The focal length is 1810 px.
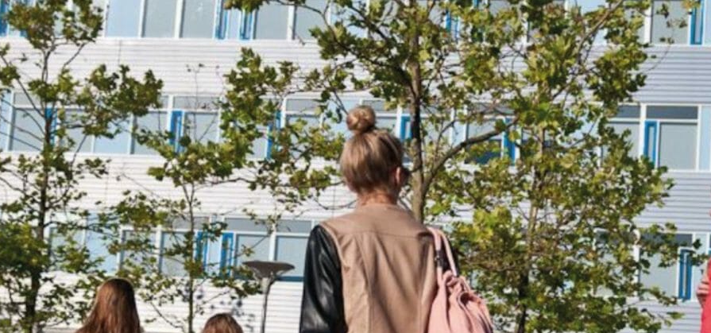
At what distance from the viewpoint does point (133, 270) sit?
37.4 metres

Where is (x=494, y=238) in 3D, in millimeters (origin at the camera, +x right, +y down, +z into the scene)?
(1876, 976, 24387)

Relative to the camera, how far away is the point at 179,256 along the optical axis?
4046 cm

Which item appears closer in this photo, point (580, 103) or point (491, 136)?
point (491, 136)

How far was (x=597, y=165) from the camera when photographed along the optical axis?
32.0 m

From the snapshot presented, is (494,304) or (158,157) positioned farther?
(158,157)

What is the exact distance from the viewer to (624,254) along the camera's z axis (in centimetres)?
3119

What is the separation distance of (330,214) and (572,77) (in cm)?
2407

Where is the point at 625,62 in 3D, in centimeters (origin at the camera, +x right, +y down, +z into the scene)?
(299, -115, 1996)

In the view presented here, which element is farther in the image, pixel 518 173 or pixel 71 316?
pixel 71 316

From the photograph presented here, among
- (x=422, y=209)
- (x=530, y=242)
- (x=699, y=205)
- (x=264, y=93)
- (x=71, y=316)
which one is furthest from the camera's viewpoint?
(x=699, y=205)

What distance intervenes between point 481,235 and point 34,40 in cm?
1586

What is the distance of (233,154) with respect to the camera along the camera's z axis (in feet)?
58.9

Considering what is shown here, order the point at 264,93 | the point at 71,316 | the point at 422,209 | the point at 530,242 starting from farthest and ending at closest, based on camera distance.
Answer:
the point at 71,316 > the point at 530,242 > the point at 264,93 > the point at 422,209

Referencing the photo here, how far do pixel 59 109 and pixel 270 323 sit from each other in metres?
11.0

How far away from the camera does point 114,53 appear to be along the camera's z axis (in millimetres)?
46786

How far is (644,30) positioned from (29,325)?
1752cm

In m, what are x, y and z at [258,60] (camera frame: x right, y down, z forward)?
(-1.00, -1.10, 18.82)

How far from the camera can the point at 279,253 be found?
148 ft

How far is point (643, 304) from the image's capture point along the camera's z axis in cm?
4131

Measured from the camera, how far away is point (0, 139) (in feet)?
160

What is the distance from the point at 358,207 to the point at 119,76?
28426 mm

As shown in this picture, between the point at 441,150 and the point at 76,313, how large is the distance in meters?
15.1
